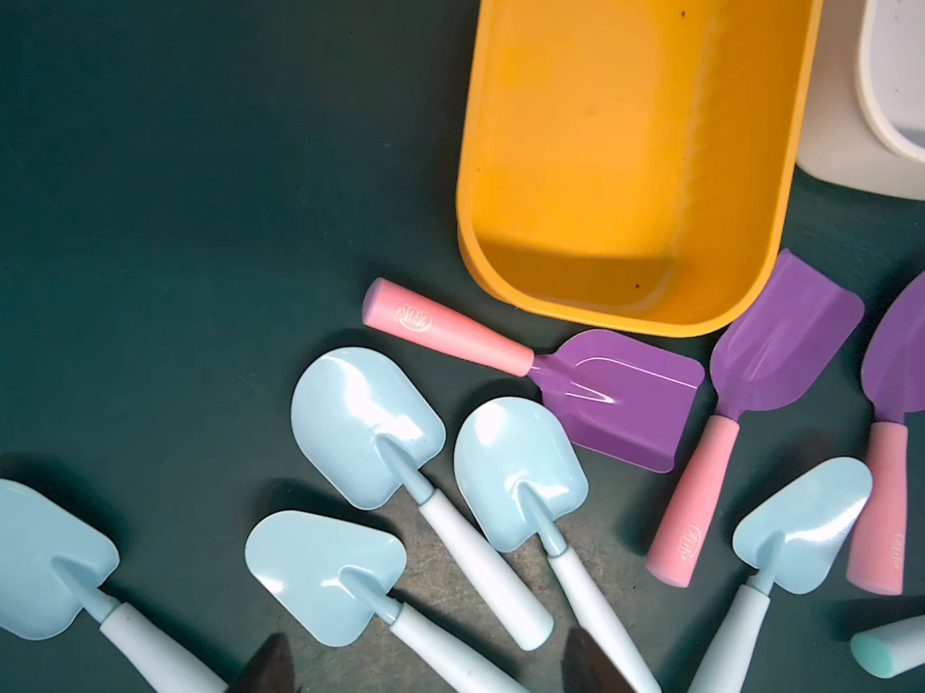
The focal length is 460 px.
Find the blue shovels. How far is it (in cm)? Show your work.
Position in the image: (365, 421)
Endpoints: (312, 363), (542, 643)
Size in the image = sqrt((542 - 312)**2 + (643 - 363)**2) = 362 px
True size ~ 20.2 cm
Depth = focal length * true size / size in the image = 460 * 20.2 / 362 = 25.7 cm
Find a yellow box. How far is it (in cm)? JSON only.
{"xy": [632, 323], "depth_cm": 22.6}
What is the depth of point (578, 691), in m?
0.079
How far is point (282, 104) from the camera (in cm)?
26.1
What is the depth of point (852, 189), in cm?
30.2
